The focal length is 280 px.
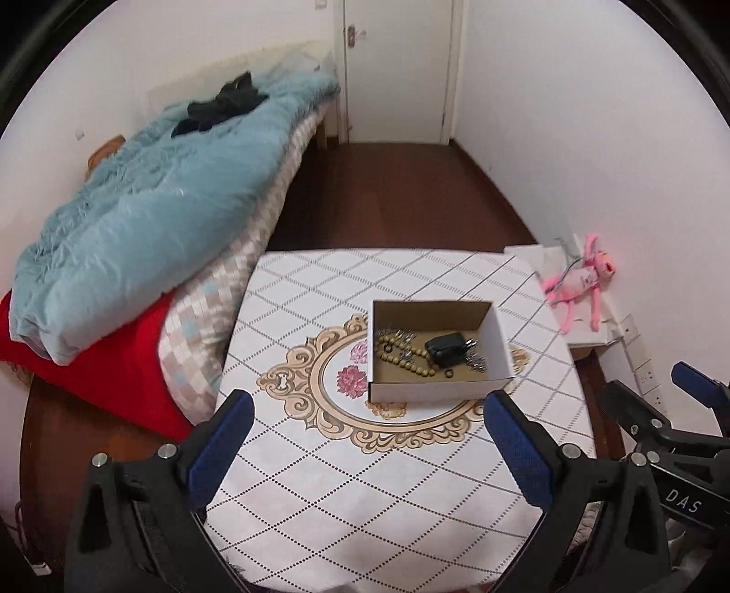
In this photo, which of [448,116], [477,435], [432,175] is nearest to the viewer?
[477,435]

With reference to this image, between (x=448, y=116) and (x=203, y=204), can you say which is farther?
(x=448, y=116)

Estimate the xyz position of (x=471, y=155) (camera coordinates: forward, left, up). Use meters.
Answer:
(1.733, -0.766, 1.135)

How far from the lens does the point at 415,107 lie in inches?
69.96

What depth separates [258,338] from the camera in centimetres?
41.5

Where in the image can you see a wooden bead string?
(414, 369)

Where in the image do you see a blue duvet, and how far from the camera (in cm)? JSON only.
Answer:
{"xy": [151, 227], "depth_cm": 35.8}

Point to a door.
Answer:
(397,68)

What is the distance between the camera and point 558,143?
2.647 ft

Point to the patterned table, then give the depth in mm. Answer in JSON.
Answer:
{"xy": [365, 479], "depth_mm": 295}

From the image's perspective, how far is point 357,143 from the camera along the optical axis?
6.628 feet

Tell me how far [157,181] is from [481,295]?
37.34 inches

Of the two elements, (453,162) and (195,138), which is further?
(453,162)

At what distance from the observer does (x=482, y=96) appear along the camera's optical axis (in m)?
1.316

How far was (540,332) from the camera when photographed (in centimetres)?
41.8

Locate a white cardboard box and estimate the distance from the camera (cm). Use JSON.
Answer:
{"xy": [429, 390], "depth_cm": 32.1}

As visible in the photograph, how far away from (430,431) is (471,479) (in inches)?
3.42

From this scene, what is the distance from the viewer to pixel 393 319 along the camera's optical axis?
401 millimetres

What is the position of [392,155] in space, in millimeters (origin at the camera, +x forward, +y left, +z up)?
(1870, -194, 1158)

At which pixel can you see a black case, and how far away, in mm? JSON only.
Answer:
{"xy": [445, 349], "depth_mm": 347}

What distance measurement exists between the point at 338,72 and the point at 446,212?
139.0cm

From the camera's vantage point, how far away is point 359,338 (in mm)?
417

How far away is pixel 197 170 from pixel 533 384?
750 millimetres
